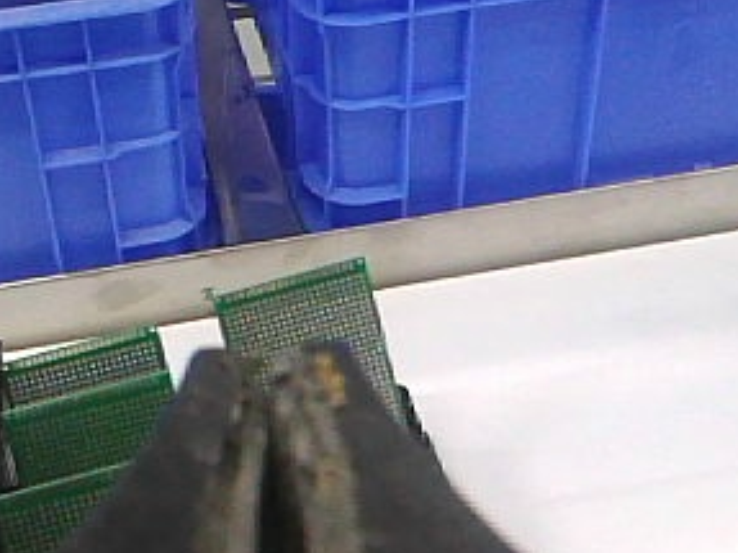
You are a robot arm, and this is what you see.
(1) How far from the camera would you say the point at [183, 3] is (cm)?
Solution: Approximately 52.6 cm.
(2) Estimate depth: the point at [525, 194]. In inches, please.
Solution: Approximately 25.6 in.
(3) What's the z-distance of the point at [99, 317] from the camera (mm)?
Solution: Approximately 613 mm.
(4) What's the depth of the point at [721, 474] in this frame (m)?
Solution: Approximately 0.527 m.
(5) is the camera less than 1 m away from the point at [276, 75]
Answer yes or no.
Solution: Yes.
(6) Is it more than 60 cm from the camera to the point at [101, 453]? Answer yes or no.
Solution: No.
